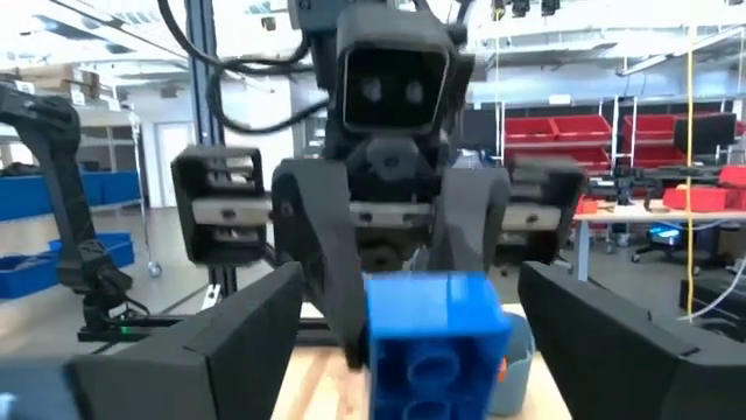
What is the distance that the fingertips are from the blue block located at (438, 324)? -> 25 mm.
